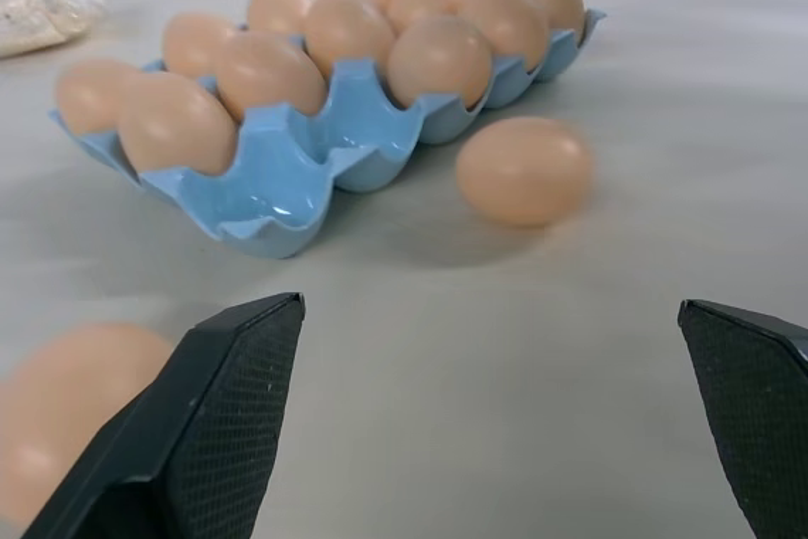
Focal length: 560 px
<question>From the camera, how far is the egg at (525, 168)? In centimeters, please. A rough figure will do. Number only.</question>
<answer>19</answer>
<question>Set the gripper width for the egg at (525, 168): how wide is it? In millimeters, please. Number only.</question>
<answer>48</answer>
